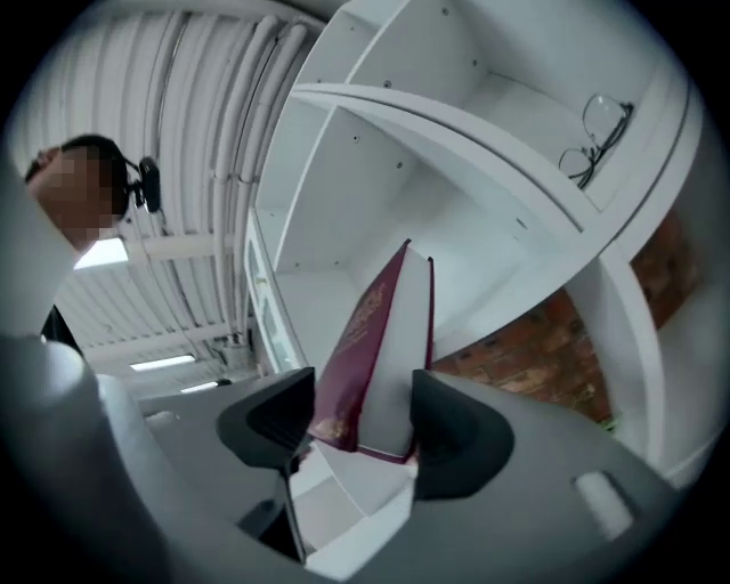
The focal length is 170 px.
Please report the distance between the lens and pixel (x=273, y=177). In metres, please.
0.461 m.
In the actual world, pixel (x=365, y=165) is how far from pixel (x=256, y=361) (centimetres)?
427.8 cm.
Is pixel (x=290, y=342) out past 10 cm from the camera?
Yes.
